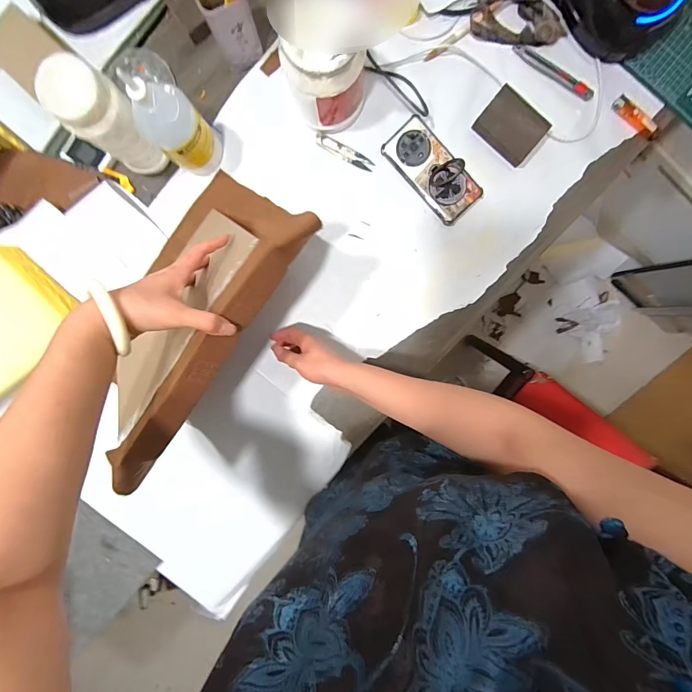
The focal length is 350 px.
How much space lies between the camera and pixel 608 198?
1.33m

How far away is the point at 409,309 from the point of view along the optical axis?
617 millimetres

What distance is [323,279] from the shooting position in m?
0.62

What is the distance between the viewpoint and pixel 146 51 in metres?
0.58

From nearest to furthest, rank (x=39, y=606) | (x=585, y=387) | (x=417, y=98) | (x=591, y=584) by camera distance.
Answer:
1. (x=591, y=584)
2. (x=39, y=606)
3. (x=417, y=98)
4. (x=585, y=387)

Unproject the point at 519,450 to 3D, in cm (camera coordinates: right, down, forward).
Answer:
(17.3, 10.4, 35.0)

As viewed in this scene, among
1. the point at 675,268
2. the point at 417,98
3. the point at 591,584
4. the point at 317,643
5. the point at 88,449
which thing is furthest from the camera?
the point at 675,268

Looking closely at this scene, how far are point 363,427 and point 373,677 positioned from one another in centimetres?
46.7

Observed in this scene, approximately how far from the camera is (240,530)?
0.69 meters

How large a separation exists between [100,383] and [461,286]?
53.8 centimetres

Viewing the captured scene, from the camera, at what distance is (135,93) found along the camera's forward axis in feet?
1.37

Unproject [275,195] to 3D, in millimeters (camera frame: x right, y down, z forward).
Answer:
(-122, -260, 605)

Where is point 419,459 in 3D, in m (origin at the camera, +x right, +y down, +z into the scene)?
(0.101, 0.156, 0.480)

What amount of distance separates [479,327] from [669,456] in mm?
878

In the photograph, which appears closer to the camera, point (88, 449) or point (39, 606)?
point (39, 606)

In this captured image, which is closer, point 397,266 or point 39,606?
point 39,606

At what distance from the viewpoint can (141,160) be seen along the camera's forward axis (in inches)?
22.13

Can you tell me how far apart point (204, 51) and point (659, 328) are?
204.6 centimetres

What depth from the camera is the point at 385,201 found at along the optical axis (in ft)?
1.97

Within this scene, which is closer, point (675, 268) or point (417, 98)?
point (417, 98)

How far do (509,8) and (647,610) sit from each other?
0.80m

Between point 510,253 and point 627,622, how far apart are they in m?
0.56

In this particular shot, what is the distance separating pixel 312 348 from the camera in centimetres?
51.7
